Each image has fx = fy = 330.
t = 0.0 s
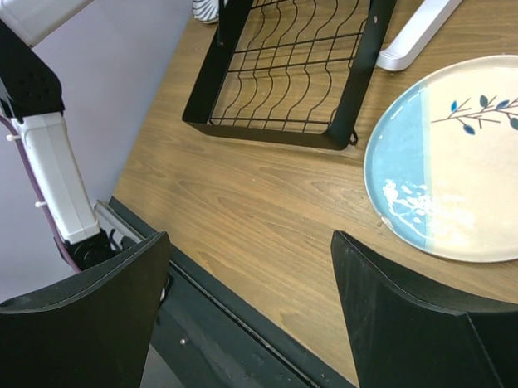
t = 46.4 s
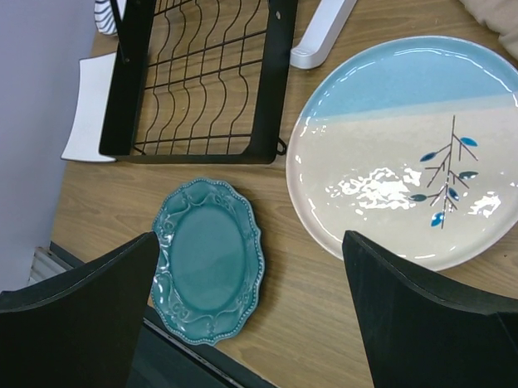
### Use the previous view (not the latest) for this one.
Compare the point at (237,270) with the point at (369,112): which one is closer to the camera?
the point at (369,112)

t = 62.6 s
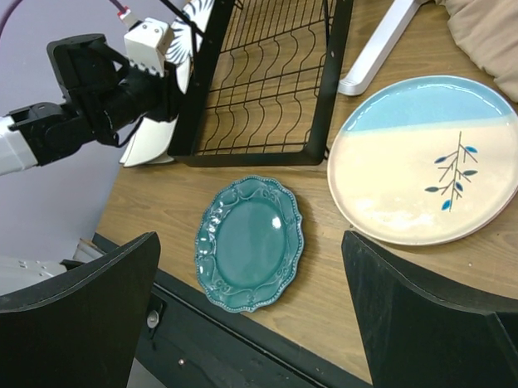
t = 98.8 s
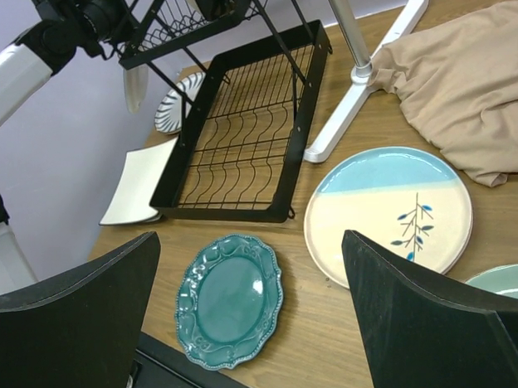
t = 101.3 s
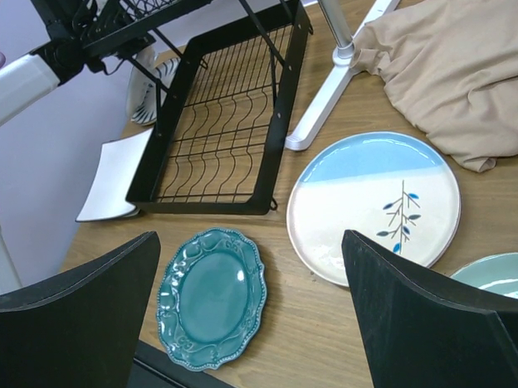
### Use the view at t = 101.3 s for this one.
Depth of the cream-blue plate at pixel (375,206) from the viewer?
40.1 centimeters

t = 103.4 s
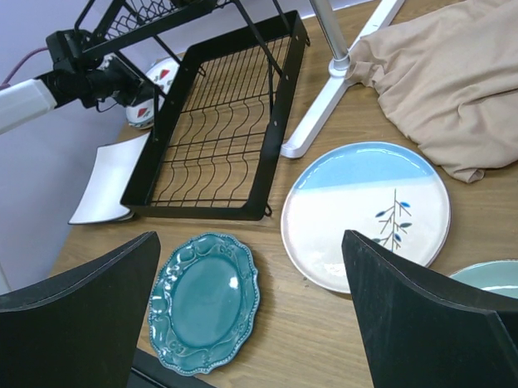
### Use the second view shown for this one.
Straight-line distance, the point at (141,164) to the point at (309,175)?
32.5 centimeters

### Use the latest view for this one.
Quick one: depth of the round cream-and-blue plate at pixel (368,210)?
41.2 centimeters

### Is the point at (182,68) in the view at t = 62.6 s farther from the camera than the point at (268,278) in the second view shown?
yes

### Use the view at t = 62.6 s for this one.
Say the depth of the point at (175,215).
63.2 centimeters

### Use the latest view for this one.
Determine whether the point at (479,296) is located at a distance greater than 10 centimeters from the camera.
no

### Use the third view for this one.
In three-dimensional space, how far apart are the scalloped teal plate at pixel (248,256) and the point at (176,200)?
22.6 centimeters

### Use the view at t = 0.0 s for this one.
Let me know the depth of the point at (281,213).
45.2 centimeters

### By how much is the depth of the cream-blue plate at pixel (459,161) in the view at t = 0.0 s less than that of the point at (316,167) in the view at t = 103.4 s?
15.3 centimeters

